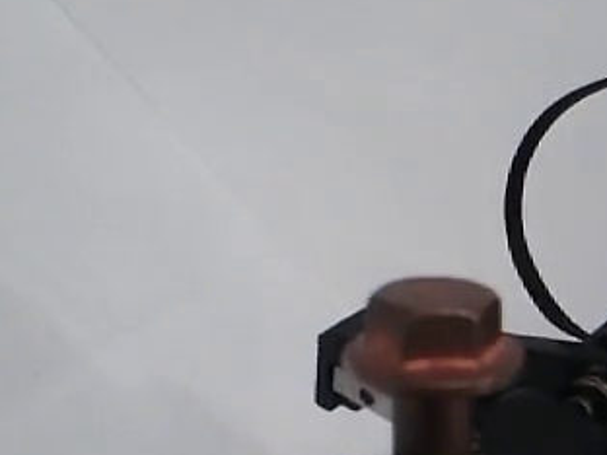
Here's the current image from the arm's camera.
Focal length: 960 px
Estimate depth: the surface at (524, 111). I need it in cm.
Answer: The surface at (524, 111) sits about 62.6 centimetres away.
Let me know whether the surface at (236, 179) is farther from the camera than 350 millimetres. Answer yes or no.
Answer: yes
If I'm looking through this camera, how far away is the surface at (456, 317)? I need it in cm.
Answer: Approximately 9.5 centimetres.
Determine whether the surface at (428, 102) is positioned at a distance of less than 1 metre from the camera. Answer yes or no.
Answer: yes
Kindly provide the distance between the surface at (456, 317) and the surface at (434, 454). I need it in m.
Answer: That's roughly 0.015 metres.
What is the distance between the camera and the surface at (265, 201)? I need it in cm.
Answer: About 70.3 centimetres from the camera.
